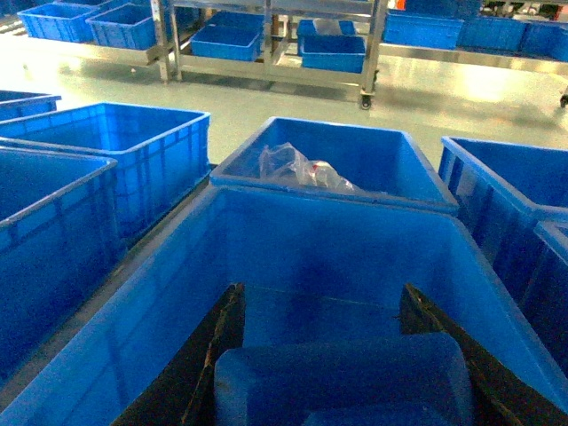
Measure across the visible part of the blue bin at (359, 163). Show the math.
True size ~ 34.5 cm
Edge pixels: (239, 148), (436, 174)
Size in pixels = sqrt((436 - 239)**2 + (174 - 148)**2) = 199 px
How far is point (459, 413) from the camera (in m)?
0.067
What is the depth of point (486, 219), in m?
0.613
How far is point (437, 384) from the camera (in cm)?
7.0
